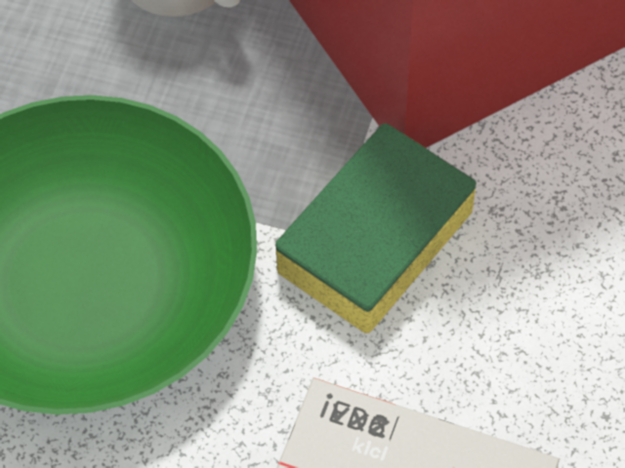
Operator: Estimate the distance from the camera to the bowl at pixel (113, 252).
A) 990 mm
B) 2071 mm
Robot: A)
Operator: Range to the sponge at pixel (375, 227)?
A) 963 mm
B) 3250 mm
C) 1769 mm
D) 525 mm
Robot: A)
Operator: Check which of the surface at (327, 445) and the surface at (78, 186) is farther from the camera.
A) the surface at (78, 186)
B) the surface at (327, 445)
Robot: A)
